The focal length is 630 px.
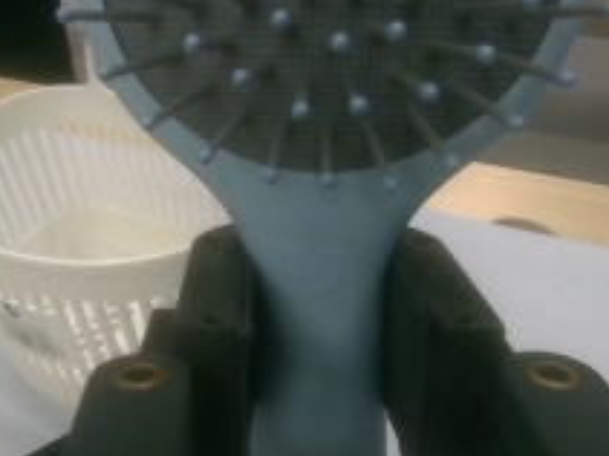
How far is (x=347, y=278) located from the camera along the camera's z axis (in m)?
0.09

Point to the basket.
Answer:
[38, 243]

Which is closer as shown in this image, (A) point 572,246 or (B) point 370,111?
(B) point 370,111

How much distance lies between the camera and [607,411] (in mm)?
67

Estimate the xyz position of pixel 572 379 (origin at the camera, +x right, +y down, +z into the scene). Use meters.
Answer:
(0.030, 0.017, 0.072)

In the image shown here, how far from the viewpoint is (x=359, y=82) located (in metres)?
0.08

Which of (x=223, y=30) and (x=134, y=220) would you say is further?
(x=134, y=220)

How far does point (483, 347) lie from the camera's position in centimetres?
7.6

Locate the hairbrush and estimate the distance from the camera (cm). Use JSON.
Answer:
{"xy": [324, 59], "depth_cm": 8.1}

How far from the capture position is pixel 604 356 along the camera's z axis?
30.2cm

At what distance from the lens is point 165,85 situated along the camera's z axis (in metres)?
0.08

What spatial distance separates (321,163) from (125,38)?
0.102 ft

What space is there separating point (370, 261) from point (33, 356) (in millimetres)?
199

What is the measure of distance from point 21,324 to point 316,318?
0.582 feet

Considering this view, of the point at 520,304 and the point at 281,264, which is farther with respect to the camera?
the point at 520,304

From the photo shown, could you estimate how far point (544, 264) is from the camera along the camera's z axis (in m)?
0.35

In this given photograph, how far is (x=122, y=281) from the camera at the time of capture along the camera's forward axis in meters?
0.20

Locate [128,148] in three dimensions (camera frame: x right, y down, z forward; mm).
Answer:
(-92, -41, 319)

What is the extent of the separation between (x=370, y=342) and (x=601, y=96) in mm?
2137
